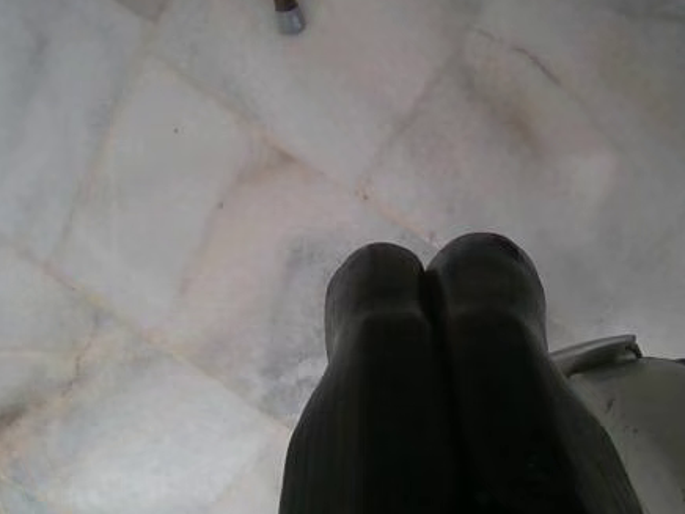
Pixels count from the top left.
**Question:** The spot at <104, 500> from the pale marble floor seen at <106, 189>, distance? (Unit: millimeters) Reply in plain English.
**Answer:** Measured point to point, the spot at <104, 500> and the pale marble floor seen at <106, 189> are 341 mm apart.

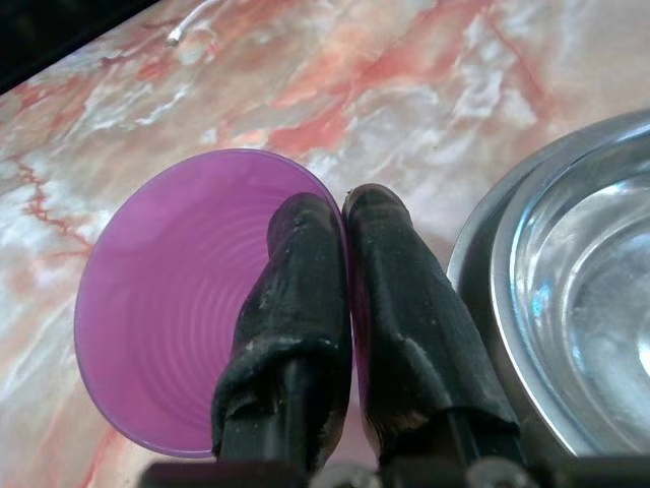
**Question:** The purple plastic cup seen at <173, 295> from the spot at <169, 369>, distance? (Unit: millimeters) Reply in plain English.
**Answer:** Measured point to point, the purple plastic cup seen at <173, 295> and the spot at <169, 369> are 23 mm apart.

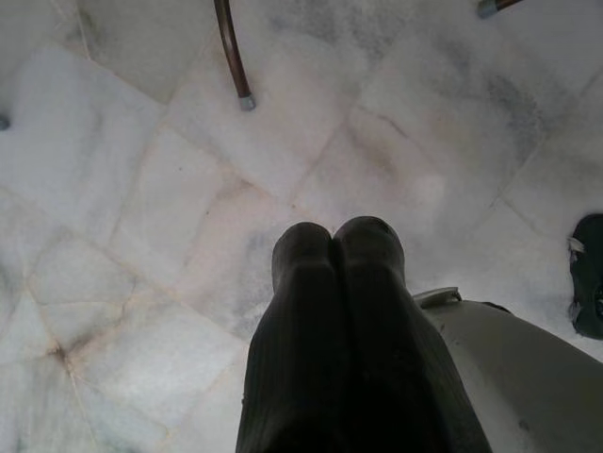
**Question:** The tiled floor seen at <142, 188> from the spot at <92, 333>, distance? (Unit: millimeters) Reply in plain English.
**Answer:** Measured point to point, the tiled floor seen at <142, 188> and the spot at <92, 333> are 286 mm apart.

